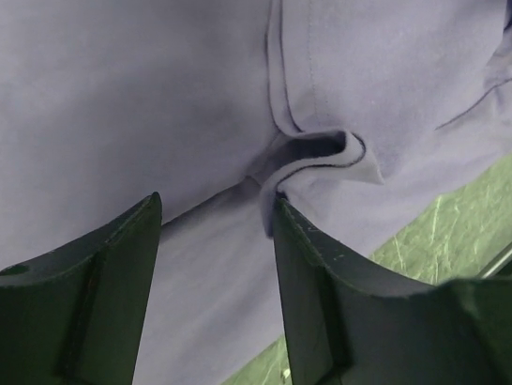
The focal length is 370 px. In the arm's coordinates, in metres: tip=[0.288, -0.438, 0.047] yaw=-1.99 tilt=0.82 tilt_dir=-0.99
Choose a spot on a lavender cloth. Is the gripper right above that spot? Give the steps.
Lavender cloth: at (341, 72)
Where the gripper would land: (188, 187)
Error right in the picture ≈ 0.074 m
Error up in the picture ≈ 0.054 m
Picture right, in the arm's axes = (cos(yaw), sin(yaw)) = (cos(-1.99), sin(-1.99)) = (-0.407, -0.913)
Picture up, in the arm's axes = (-sin(yaw), cos(yaw)) = (0.913, -0.407)
Move = error right · picture right + error up · picture up = 0.074 · (-0.407, -0.913) + 0.054 · (0.913, -0.407) = (0.019, -0.090) m
New position = tip + move = (0.288, -0.438) + (0.019, -0.090) = (0.307, -0.528) m
Length of the move = √(0.019² + (-0.090)²) = 0.092 m
Lined up (within 0.02 m)? 0.092 ≥ 0.02, so no
